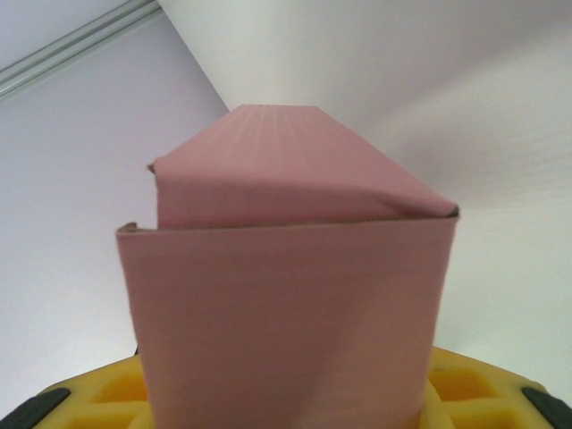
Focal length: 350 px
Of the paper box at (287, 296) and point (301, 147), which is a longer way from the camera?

point (301, 147)

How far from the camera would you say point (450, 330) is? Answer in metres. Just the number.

0.369

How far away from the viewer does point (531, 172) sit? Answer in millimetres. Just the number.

147

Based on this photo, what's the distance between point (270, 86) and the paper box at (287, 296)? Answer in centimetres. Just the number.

37.0

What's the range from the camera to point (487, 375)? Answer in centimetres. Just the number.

6.6

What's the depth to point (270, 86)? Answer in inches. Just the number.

15.2

